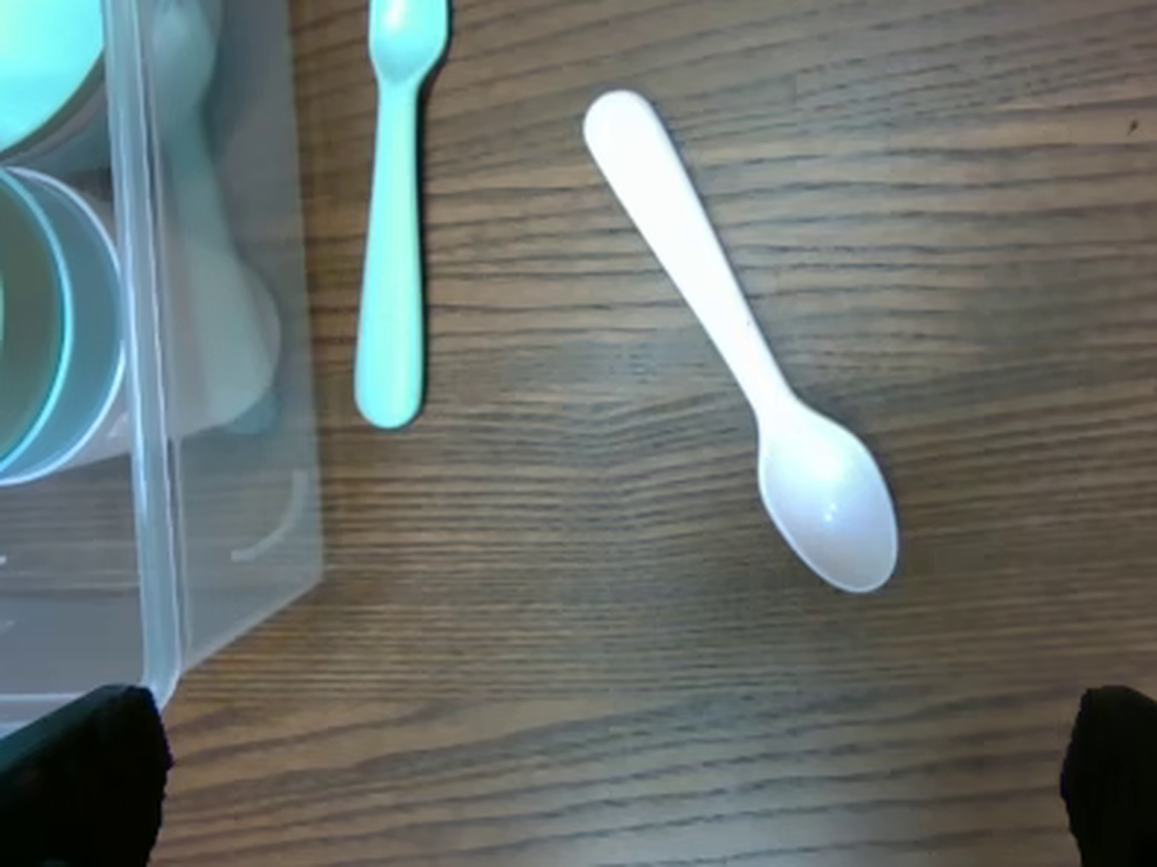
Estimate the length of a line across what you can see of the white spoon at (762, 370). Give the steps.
Physical size ≈ 15.8 cm
Opposite edges: (623, 92), (872, 589)
Size in the image = √((872 − 623)² + (589 − 92)²) = 556 px
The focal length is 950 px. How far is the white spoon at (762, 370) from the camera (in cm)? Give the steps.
Depth = focal length × physical size ÷ size in the image = 950 × 15.8 ÷ 556 = 27.0 cm
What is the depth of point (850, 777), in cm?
27.8
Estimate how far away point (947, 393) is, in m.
0.268
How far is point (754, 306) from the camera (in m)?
0.278
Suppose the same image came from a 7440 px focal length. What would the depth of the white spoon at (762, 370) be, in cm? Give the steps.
Depth = focal length × physical size ÷ size in the image = 7440 × 15.8 ÷ 556 = 211.4 cm
